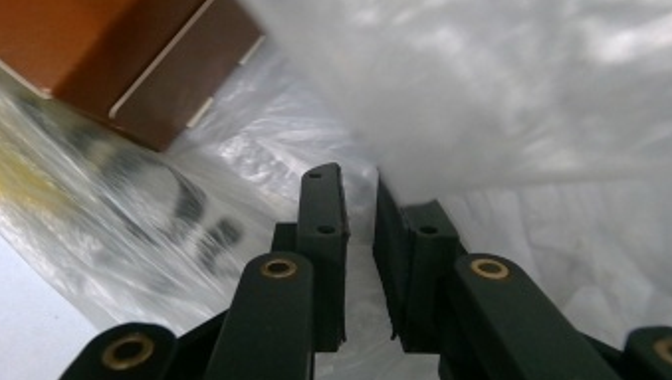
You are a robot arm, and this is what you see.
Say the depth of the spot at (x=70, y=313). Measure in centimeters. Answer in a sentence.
Along the camera's viewing axis, the spot at (x=70, y=313) is 9.7 centimeters out.
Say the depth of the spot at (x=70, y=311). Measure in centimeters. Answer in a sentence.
Along the camera's viewing axis, the spot at (x=70, y=311) is 9.7 centimeters out.
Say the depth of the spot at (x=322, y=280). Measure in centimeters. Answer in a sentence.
Along the camera's viewing axis, the spot at (x=322, y=280) is 7.6 centimeters out.
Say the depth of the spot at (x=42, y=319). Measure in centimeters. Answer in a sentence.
Along the camera's viewing axis, the spot at (x=42, y=319) is 10.8 centimeters out.
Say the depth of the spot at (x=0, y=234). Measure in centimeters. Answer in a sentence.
Along the camera's viewing axis, the spot at (x=0, y=234) is 9.8 centimeters out.
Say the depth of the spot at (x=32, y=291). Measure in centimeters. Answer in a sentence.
Along the camera's viewing axis, the spot at (x=32, y=291) is 10.4 centimeters out.
